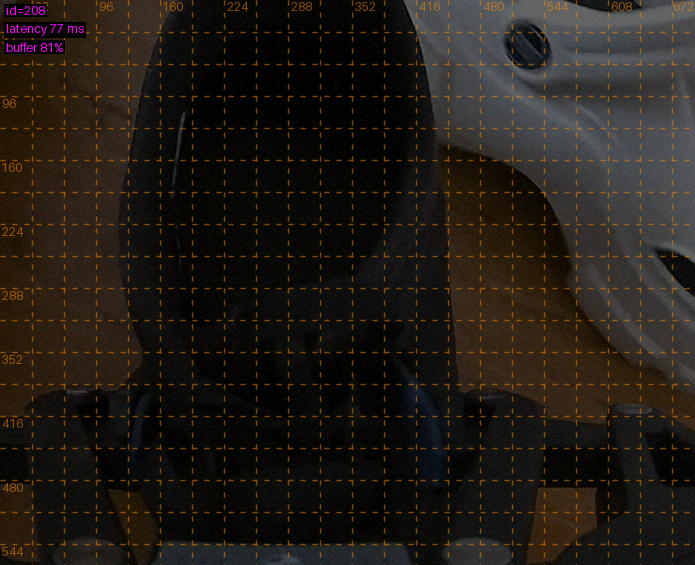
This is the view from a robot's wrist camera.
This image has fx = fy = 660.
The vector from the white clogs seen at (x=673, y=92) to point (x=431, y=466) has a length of 127 millimetres.
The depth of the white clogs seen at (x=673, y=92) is 160 millimetres.
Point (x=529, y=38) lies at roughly 174 millimetres from the camera.
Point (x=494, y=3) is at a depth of 174 millimetres.
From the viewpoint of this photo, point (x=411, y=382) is 111 millimetres away.
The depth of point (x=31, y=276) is 195 millimetres.
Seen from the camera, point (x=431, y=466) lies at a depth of 97 millimetres.
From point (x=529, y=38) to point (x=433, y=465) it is 130 millimetres.
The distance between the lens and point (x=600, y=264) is 205 millimetres.
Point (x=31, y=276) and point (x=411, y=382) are 142 millimetres apart.
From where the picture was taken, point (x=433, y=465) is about 96 millimetres away.
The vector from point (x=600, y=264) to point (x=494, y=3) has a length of 91 millimetres.
